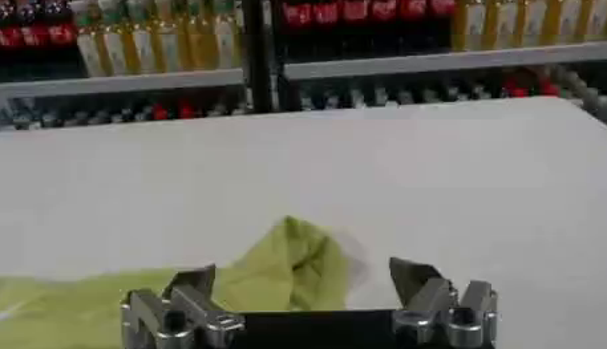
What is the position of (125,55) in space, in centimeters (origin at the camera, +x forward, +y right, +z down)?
(114.6, -46.8, -31.3)

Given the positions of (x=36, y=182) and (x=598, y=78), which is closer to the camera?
(x=36, y=182)

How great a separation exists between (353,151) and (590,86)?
42.38 inches

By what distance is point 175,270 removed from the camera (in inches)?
14.83

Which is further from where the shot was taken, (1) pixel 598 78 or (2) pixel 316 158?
(1) pixel 598 78

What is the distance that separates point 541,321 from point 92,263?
36.7cm

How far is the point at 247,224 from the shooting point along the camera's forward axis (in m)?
0.429

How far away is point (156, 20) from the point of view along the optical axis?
112.7 cm

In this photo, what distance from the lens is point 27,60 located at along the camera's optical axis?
1.165m

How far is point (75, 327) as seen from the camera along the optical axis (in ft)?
1.064

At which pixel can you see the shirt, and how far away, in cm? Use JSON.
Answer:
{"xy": [290, 260], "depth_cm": 35.1}

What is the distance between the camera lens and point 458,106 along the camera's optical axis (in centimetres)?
65.4

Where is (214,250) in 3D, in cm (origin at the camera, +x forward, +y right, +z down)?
(39.8, -8.1, 6.9)

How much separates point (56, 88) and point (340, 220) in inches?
40.99

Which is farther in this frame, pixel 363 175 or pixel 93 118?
pixel 93 118

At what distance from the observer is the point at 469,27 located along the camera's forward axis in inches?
43.29

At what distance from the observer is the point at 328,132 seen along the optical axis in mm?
608

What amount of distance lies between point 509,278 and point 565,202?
0.138 metres
